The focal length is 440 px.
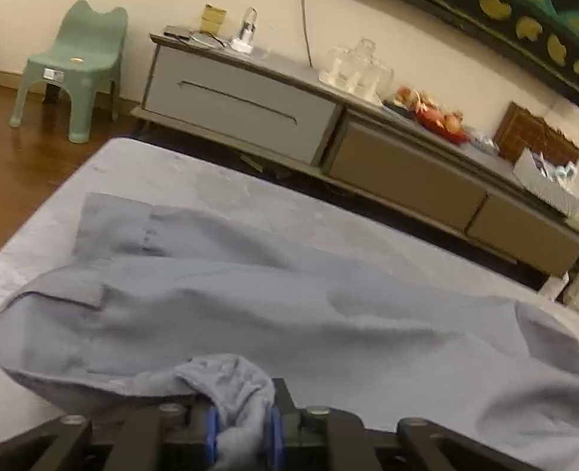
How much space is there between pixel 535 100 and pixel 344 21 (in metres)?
0.905

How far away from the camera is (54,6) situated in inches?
60.17

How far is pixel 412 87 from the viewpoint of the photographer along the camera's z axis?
172.2 centimetres

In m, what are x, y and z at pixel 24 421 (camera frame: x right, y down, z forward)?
(-0.141, 0.097, 0.190)

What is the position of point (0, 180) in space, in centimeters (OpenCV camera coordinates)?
(-88.8, -19.7, 116.4)

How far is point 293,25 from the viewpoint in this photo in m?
1.610

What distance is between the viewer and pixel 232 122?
1473mm

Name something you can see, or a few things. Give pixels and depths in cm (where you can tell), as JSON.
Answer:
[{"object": "grey-covered table", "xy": [133, 171], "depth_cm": 44.7}, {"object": "grey-blue garment", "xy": [240, 313]}, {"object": "low grey cabinet", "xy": [299, 123], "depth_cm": 145.6}]

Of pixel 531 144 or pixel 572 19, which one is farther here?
pixel 531 144

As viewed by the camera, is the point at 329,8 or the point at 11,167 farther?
the point at 329,8

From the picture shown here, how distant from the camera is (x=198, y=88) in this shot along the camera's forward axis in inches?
55.84

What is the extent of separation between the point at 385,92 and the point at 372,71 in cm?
23.2

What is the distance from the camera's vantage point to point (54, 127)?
1.522 metres

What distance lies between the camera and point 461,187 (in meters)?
1.494

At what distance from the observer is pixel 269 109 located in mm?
1441

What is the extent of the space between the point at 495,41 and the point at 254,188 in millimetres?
1502

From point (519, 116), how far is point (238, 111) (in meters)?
1.182
